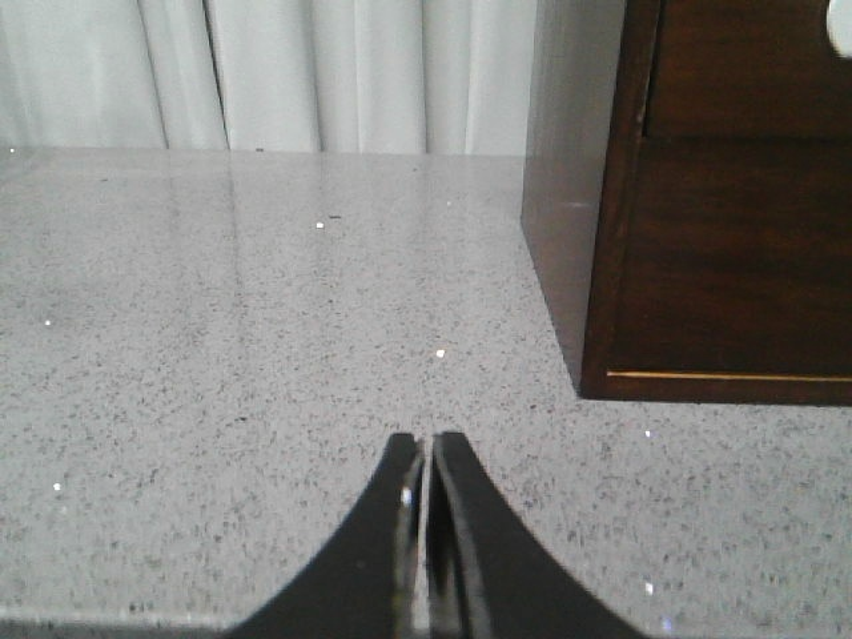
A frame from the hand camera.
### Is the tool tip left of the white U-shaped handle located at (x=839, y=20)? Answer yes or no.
Yes

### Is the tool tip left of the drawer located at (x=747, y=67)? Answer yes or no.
Yes

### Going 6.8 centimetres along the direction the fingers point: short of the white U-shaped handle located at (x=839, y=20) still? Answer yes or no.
Yes

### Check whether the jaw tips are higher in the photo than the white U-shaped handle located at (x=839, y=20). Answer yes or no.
No.

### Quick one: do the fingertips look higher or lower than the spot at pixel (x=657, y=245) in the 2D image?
The fingertips are lower in the 2D image.

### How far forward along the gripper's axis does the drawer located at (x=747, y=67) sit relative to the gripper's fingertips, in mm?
151 millimetres in the pointing direction.

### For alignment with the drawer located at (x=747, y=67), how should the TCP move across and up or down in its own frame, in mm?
Move the gripper 117 millimetres to the right and 64 millimetres up.

